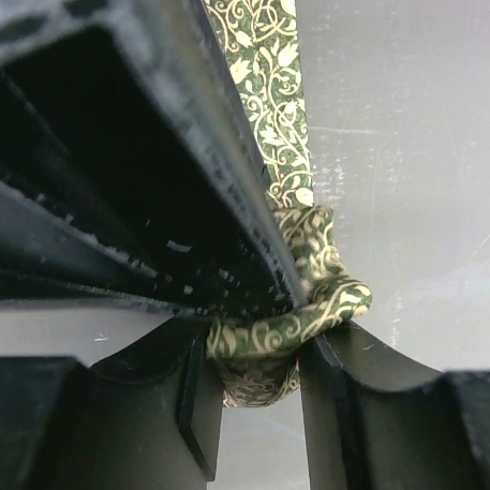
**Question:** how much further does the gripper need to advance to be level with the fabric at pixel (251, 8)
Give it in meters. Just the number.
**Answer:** 0.050

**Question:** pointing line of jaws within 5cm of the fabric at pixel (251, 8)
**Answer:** no

